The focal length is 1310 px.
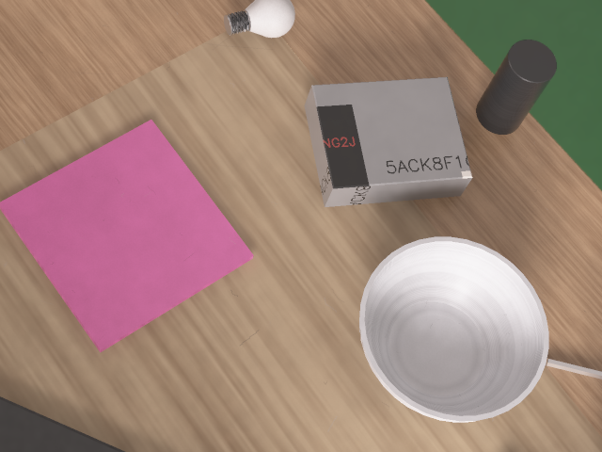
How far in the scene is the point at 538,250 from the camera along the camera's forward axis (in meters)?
0.83

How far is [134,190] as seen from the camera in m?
0.79

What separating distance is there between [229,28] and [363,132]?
112mm

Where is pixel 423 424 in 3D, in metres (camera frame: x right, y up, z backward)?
(0.072, -0.116, -0.767)

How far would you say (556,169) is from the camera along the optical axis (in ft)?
2.82

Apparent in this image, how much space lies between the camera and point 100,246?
2.533ft

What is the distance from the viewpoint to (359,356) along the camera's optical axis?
2.552 feet

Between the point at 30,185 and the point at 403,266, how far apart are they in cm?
23.0

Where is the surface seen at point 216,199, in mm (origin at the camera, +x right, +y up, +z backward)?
(-52, 17, -804)

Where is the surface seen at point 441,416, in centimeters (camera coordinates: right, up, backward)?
(7.8, -10.6, -72.5)

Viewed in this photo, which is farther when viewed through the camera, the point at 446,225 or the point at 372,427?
the point at 446,225

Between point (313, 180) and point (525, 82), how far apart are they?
144 mm

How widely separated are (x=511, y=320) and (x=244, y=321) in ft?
0.53

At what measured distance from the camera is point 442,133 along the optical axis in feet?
2.69

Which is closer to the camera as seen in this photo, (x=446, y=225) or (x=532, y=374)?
(x=532, y=374)

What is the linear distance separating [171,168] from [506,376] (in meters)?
0.24

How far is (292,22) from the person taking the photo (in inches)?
33.30

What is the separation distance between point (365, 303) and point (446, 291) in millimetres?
72

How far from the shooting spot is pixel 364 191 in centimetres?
80.3

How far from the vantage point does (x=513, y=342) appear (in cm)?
78.0
